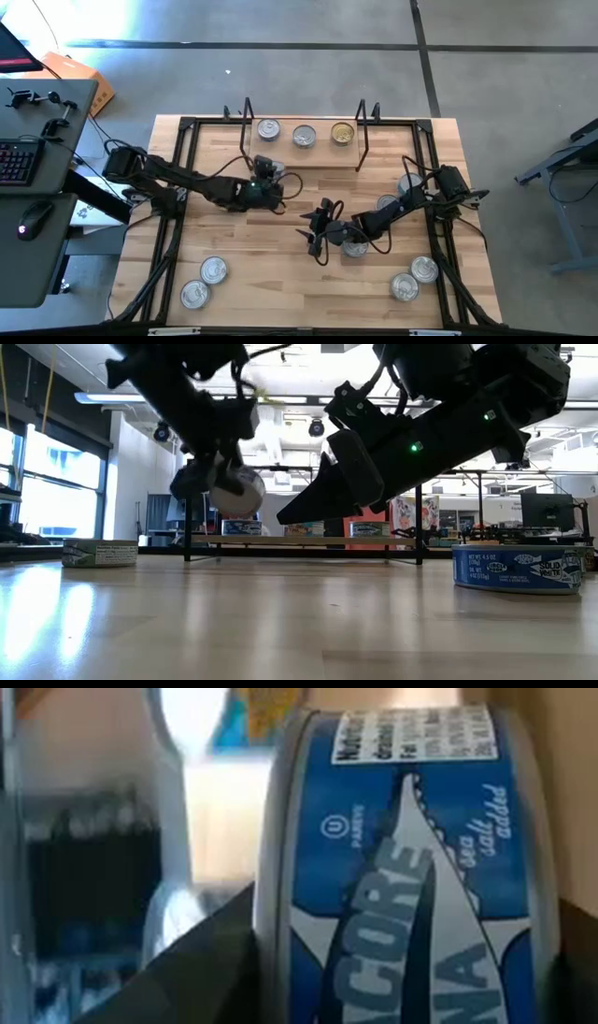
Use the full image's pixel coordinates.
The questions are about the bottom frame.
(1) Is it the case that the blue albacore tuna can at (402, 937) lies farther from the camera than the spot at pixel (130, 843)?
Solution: no
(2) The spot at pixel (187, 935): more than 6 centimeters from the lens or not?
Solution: yes
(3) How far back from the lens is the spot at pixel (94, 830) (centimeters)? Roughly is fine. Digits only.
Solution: 280
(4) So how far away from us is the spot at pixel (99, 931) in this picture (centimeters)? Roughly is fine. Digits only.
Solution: 274
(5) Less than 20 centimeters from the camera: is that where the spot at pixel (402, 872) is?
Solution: yes
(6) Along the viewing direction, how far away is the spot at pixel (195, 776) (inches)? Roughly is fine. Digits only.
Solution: 14
